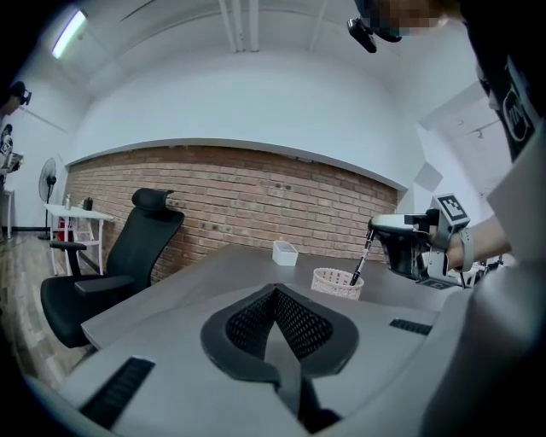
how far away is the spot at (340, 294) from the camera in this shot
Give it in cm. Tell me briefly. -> Approximately 16.1 centimeters.
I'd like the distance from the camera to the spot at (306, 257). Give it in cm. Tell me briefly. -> I'd estimate 79.4 centimeters.
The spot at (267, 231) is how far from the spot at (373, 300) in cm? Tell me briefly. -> It's about 69.9 centimeters.
